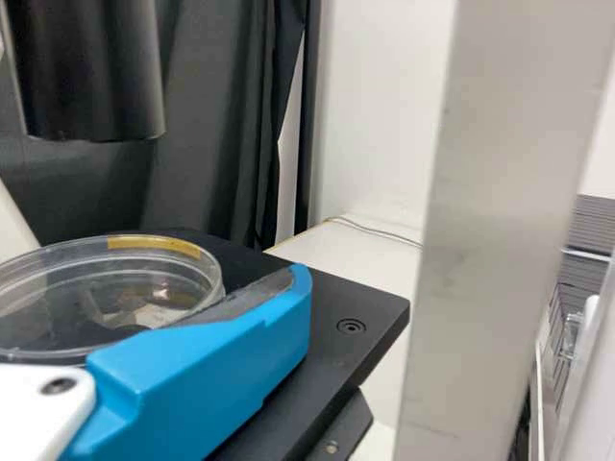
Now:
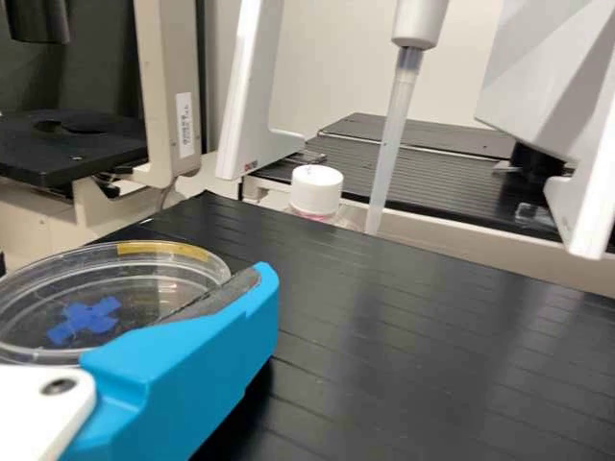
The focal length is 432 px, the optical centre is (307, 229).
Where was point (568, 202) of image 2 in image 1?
out of view
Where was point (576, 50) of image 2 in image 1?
out of view
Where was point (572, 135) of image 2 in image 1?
out of view
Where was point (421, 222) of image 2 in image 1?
out of view
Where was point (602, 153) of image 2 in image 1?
out of view
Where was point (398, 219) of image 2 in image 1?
out of view
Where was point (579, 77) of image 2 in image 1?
out of view
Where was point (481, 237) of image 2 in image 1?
out of view
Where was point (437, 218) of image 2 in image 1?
out of view
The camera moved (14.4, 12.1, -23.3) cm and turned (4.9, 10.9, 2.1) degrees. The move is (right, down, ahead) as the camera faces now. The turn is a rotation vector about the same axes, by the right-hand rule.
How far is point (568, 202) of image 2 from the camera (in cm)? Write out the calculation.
Same point in image 1: out of view, so can't triangulate
Depth: about 30.3 cm
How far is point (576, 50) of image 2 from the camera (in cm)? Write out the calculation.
Same point in image 1: out of view, so can't triangulate
Depth: about 34.8 cm
